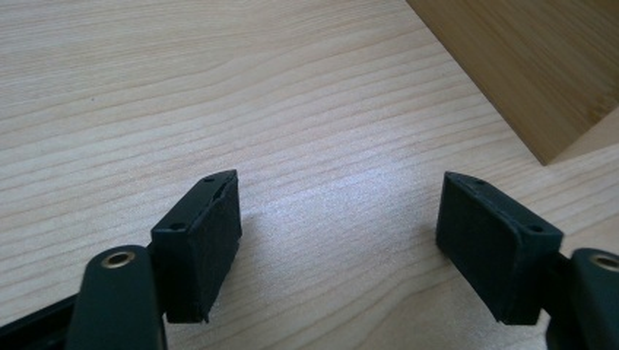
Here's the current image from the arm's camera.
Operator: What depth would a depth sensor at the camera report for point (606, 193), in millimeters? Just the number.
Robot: 114
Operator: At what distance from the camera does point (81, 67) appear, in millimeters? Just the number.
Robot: 146
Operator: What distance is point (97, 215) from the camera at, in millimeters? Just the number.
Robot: 110
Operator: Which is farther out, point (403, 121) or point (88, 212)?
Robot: point (403, 121)
